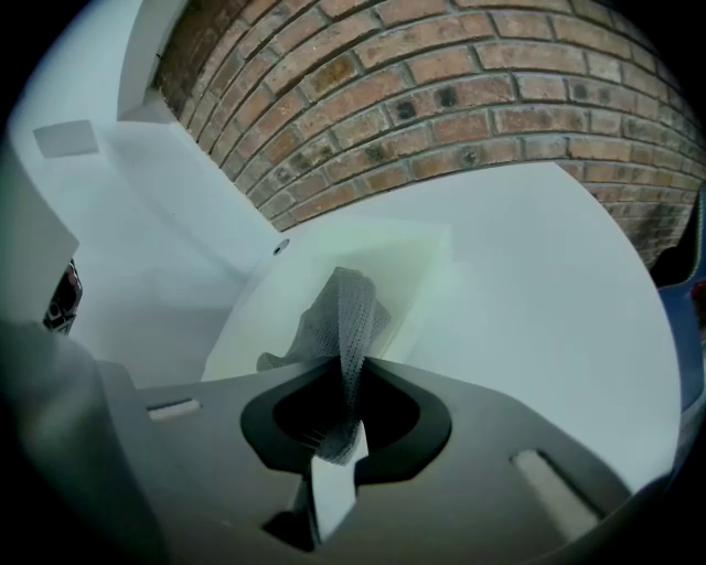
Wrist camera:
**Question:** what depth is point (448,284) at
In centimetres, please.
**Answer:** 17 centimetres

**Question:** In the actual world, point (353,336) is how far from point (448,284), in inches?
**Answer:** 5 inches

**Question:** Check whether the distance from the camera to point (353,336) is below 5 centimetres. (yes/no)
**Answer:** no

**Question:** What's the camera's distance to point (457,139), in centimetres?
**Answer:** 23 centimetres

